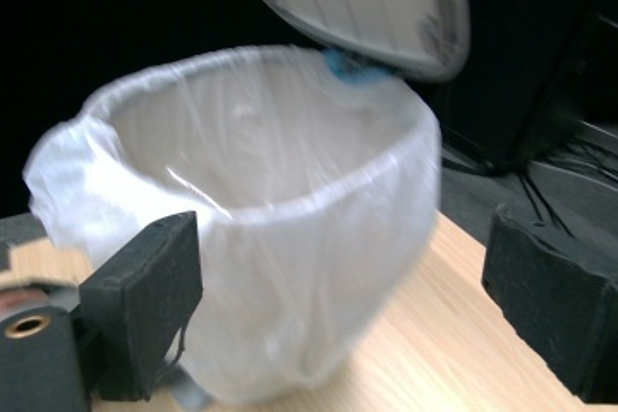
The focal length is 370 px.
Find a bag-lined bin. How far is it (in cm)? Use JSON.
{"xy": [289, 258], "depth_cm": 18.5}
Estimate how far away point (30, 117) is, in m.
1.054
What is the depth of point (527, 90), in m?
1.460
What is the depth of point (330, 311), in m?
0.232
